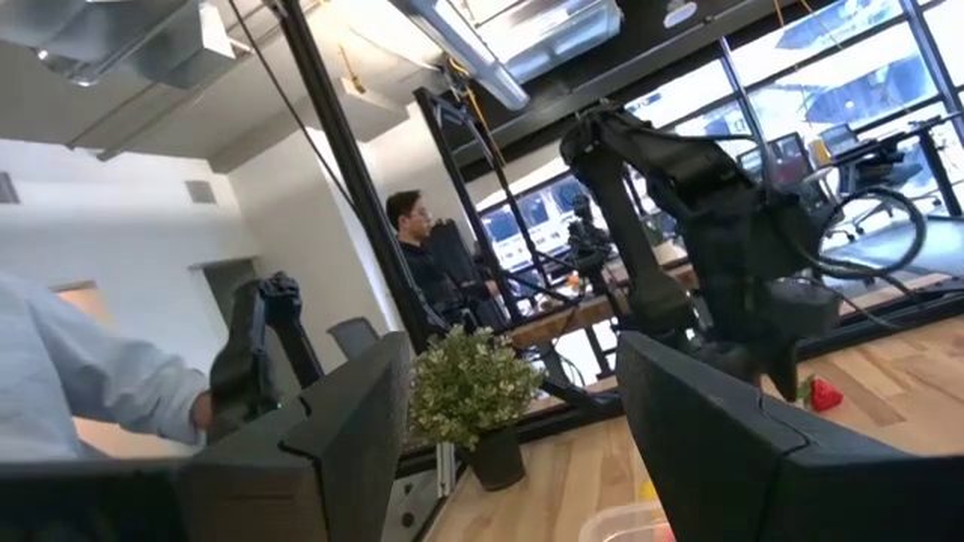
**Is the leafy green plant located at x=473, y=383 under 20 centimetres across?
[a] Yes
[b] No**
a

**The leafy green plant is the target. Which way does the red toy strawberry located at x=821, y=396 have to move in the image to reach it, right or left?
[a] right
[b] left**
b

